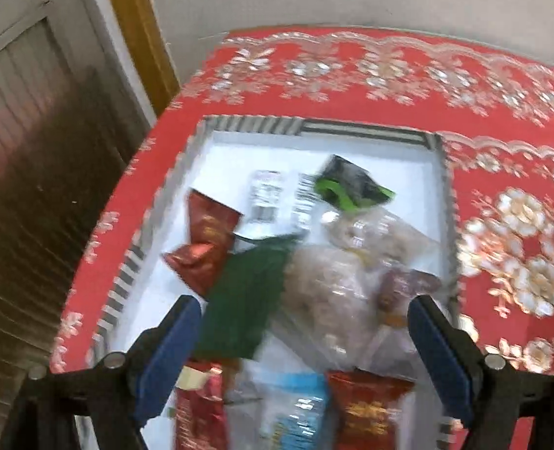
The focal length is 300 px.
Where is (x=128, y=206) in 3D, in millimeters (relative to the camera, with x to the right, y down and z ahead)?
(-148, -18, 274)

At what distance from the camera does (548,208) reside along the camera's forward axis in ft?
0.682

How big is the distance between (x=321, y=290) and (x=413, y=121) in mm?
231

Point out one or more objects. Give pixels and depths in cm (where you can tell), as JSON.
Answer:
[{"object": "striped box", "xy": [448, 193], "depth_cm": 19.7}, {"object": "black-and-green packet", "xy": [350, 186], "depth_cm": 20.5}, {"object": "white packet", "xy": [276, 201], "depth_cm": 22.5}, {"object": "red packet", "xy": [205, 242], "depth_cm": 19.8}, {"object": "clear bag", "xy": [333, 286]}, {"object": "green packet", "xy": [249, 296], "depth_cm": 17.0}]

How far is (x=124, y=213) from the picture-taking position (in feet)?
0.885

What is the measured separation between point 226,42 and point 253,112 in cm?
25.1

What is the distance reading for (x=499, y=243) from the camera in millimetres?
200

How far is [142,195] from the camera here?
27.9cm

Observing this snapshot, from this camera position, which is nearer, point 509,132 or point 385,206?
point 385,206

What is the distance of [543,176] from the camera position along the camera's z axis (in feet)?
0.748

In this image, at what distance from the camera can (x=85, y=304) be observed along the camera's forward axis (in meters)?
0.220

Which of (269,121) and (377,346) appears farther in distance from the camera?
(269,121)

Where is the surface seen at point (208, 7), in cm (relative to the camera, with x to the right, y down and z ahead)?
(-14.7, -43.1, 47.6)

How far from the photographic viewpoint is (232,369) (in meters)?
0.156

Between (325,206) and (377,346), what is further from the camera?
(325,206)

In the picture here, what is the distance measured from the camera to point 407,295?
15.7cm

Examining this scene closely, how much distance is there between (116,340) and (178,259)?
0.265ft

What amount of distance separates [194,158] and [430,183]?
0.706 feet
